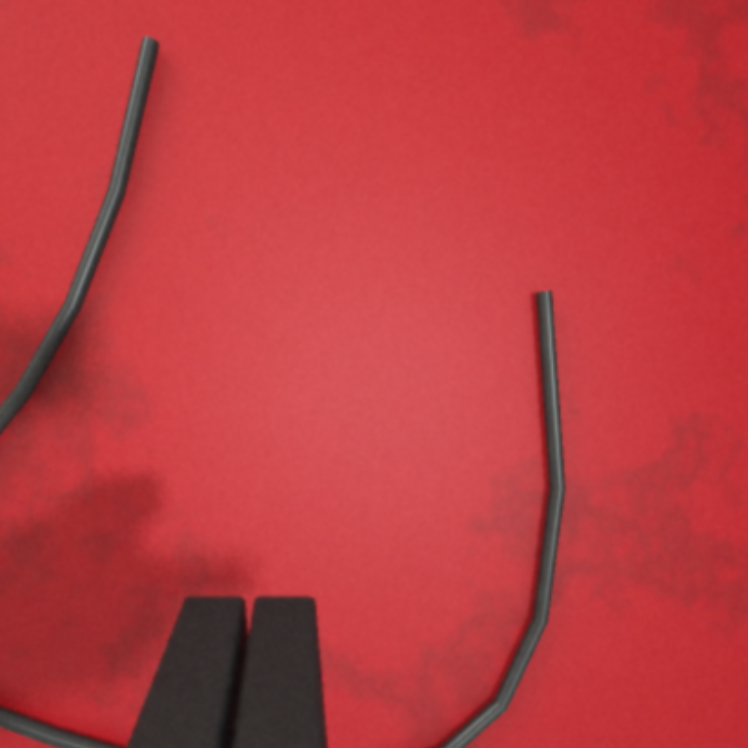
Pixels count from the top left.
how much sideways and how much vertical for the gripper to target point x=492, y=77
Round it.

right: 6 centimeters; up: 7 centimeters

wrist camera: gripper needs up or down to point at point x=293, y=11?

up

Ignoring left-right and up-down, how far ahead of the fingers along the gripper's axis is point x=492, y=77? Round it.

15 centimeters

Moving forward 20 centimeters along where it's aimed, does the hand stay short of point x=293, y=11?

no

